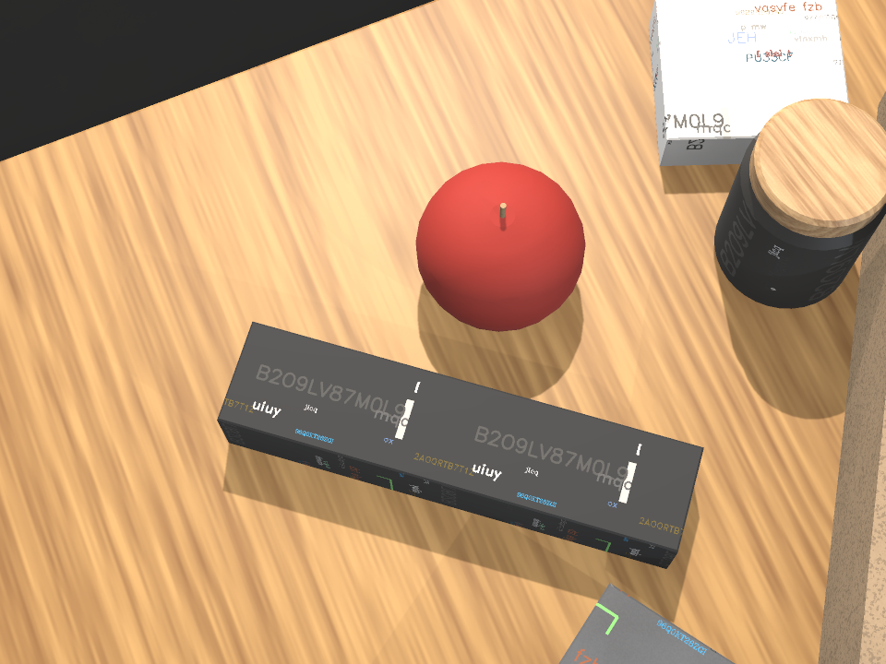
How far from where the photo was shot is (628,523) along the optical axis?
0.638 m

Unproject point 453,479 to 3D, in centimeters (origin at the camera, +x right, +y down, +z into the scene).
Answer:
(0.4, 6.1, 64.5)

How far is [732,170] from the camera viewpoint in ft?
2.405

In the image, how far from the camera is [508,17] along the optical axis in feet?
2.499

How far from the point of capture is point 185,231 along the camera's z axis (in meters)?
0.725

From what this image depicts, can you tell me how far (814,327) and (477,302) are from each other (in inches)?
6.40

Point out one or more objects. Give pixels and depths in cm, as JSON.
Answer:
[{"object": "jar", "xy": [803, 203], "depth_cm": 62.3}]

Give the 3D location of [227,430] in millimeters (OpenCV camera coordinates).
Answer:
(-93, 42, 667)

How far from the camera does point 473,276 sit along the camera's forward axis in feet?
2.139

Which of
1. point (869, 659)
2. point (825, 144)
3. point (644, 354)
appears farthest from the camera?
point (644, 354)

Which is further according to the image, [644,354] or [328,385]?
[644,354]

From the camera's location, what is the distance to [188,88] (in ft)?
4.683

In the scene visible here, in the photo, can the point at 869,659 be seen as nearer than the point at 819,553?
Yes

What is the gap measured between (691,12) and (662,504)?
0.790 ft

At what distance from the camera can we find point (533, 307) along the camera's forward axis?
2.173 feet

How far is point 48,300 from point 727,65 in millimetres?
333

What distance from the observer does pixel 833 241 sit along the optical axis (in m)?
0.636

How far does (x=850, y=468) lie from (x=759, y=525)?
0.047 m
